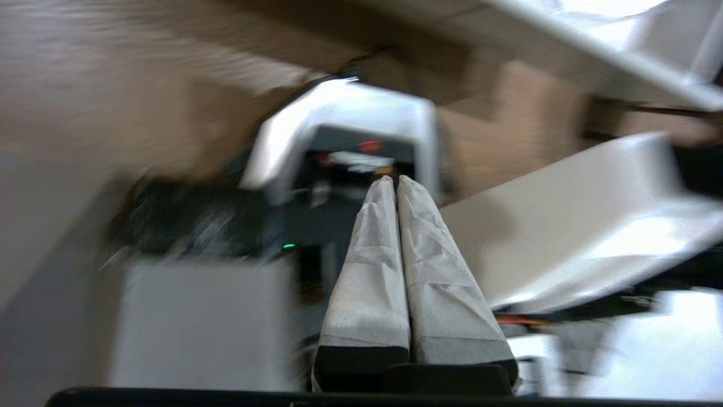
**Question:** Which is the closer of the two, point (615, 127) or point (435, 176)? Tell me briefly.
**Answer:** Going with point (435, 176).

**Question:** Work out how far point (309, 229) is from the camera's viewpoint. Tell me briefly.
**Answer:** It's roughly 0.82 m from the lens.

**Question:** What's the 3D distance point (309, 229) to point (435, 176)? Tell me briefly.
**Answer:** Looks like 0.33 m.

